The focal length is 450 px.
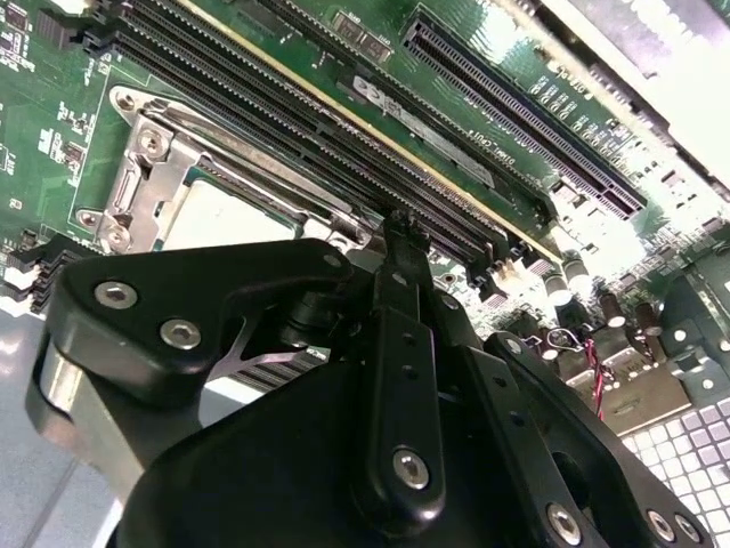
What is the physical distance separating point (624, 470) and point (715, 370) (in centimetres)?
10.5

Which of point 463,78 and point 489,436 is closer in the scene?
point 489,436

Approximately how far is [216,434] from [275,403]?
0.012m

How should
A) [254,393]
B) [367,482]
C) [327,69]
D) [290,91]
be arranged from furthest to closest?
[254,393], [290,91], [327,69], [367,482]

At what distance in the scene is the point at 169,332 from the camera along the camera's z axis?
70mm

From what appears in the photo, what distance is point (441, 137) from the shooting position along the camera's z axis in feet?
0.411

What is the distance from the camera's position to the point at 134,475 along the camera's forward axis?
63 mm

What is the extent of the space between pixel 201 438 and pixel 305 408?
18 mm

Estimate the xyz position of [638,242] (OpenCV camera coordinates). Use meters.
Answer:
(0.097, -0.010, 0.158)

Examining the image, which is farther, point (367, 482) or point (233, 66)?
point (233, 66)

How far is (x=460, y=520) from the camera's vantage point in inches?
2.62

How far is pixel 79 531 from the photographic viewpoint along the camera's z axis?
16.5 centimetres

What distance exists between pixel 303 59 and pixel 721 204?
8.7 centimetres

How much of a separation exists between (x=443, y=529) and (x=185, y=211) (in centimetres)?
13.0

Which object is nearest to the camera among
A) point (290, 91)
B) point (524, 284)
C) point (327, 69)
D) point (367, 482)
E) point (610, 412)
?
point (367, 482)

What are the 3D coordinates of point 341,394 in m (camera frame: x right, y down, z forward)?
(-0.004, 0.022, 0.081)

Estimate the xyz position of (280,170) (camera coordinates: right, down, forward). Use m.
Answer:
(-0.028, -0.033, 0.149)

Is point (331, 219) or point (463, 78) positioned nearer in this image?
point (463, 78)

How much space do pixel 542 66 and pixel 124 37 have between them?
0.114 meters

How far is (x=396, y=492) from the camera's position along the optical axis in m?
0.059

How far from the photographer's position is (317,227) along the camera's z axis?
0.158 m

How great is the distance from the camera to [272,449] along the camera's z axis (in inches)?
2.56

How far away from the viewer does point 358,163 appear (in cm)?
14.3
